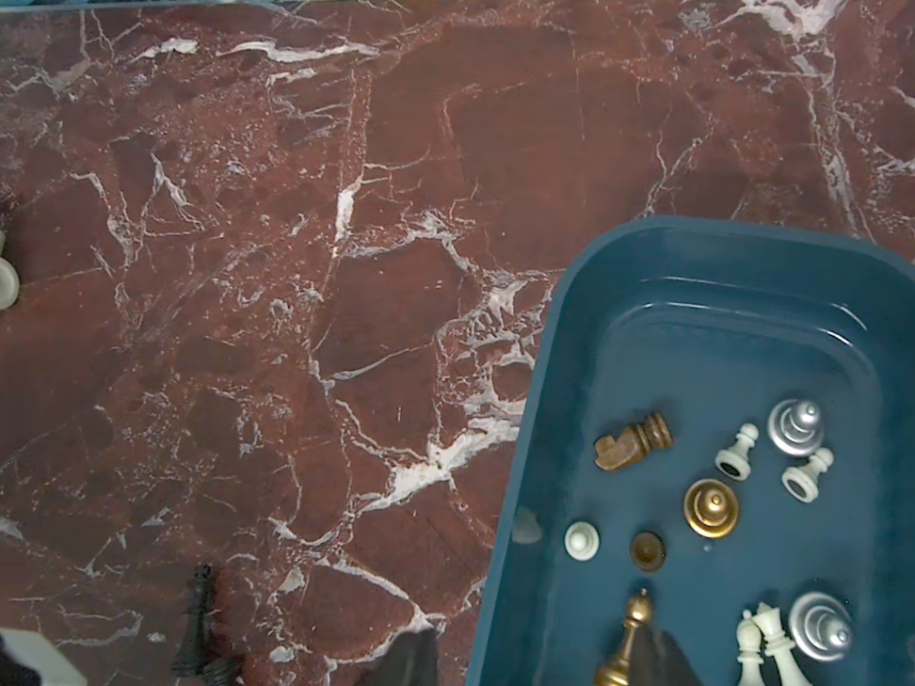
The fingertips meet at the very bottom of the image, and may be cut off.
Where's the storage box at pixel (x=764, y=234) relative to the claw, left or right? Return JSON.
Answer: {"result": "right"}
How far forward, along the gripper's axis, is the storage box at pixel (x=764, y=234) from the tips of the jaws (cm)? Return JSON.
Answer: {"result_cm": 19}
